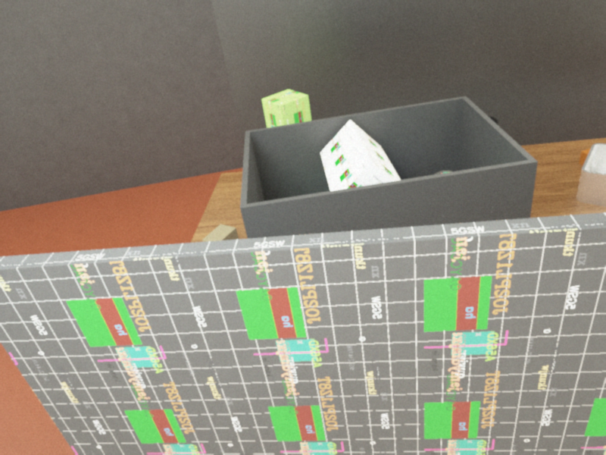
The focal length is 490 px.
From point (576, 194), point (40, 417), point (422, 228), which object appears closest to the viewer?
point (422, 228)

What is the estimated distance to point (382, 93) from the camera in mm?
1401

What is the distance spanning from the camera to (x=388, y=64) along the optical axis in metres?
1.36

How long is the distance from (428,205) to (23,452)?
1.78m

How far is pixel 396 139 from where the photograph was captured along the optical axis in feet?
2.84

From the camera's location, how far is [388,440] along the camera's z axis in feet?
1.74

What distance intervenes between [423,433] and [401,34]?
3.551 ft

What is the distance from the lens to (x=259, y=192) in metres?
0.84

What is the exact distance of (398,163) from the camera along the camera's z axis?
89.1 centimetres

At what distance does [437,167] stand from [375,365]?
1.730 ft

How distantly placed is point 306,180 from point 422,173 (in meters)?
0.21

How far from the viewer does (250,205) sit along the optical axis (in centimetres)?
63.1

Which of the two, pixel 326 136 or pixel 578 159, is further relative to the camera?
pixel 578 159

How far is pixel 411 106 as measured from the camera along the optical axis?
0.83 m

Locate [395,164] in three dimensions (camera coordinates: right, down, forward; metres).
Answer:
(0.167, -0.114, 0.892)

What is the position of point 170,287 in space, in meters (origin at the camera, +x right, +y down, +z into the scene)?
(-0.116, 0.052, 0.430)

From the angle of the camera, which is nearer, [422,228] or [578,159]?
[422,228]

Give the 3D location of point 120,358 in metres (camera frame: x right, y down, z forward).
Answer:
(-0.179, 0.129, 0.487)

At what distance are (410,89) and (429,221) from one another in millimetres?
833

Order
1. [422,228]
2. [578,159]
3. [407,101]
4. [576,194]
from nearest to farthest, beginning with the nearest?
[422,228] → [576,194] → [578,159] → [407,101]

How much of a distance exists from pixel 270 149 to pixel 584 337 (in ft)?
1.88

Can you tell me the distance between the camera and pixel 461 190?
2.091 ft

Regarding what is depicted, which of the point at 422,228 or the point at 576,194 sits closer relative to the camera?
the point at 422,228
